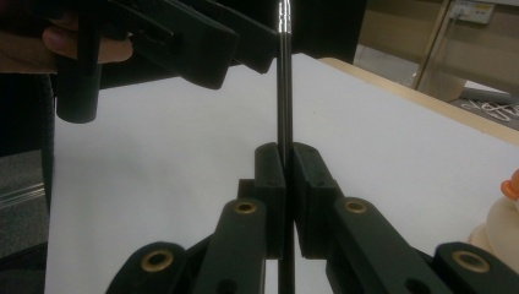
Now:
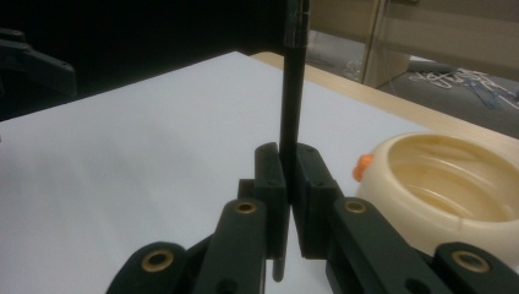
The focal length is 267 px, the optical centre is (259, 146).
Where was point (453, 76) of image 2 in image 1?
[512, 109]
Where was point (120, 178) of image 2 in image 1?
[195, 161]
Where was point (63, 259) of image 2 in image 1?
[142, 235]
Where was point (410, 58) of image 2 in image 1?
[465, 84]
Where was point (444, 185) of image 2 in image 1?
out of view
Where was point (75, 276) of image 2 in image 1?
hidden
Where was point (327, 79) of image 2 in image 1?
[400, 90]
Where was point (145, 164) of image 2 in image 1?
[219, 151]
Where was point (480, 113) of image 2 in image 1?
out of view
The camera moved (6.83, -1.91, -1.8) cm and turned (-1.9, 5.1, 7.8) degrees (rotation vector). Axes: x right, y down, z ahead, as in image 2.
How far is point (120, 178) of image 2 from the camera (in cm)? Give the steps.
Match in image 1: (195, 161)
Lens distortion: small
Corrected for the turn = (195, 161) rotated by (1.9, -5.1, -7.8) degrees = (172, 163)
Shift in x = 172 − 120 = 52 px
Pixels from centre = 172 − 259 = -87 px
Depth = (focal length × move right − pixels from centre × move ahead) ÷ shift = (267 × 6.83 − (-87) × (-1.8)) ÷ 52 = (1823.61 − 156.6) ÷ 52 = 1667.01 ÷ 52 = 32.1 cm
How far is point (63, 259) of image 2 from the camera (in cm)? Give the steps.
Match in image 1: (142, 235)
Lens distortion: small
Corrected for the turn = (142, 235) rotated by (1.9, -5.1, -7.8) degrees = (127, 246)
Shift in x = 127 − 63 = 64 px
Pixels from centre = 127 − 259 = -132 px
Depth = (focal length × move right − pixels from centre × move ahead) ÷ shift = (267 × 6.83 − (-132) × (-1.8)) ÷ 64 = (1823.61 − 237.6) ÷ 64 = 1586.01 ÷ 64 = 24.8 cm
